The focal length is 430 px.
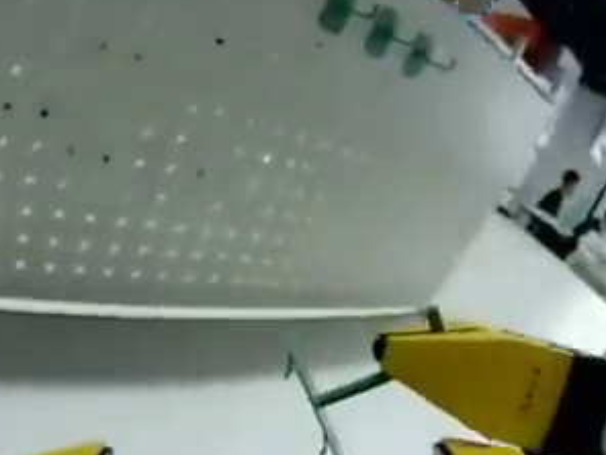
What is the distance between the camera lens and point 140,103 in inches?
10.91

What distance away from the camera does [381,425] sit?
0.410m

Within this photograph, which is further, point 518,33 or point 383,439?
point 518,33

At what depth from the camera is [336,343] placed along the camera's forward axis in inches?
19.73

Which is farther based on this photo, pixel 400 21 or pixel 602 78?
pixel 602 78

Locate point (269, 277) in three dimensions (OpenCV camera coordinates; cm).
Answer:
(-3.5, 5.2, 44.6)

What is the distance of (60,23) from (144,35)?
0.186 ft

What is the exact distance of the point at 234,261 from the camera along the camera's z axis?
409mm

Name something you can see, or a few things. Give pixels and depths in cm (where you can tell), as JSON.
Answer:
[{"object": "green hook assembly", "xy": [328, 398]}, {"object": "pegboard mounting plate", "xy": [119, 132], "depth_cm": 28.0}]

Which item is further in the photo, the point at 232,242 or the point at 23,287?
the point at 232,242

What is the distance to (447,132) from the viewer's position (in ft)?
1.482

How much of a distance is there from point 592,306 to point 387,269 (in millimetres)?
1360

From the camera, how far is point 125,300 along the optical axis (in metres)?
0.370

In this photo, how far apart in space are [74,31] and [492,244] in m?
1.350

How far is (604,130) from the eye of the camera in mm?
1772

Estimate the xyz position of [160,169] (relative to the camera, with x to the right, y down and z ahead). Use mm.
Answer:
(-107, -45, 314)

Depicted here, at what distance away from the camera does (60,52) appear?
0.228 meters

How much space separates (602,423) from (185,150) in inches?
12.01
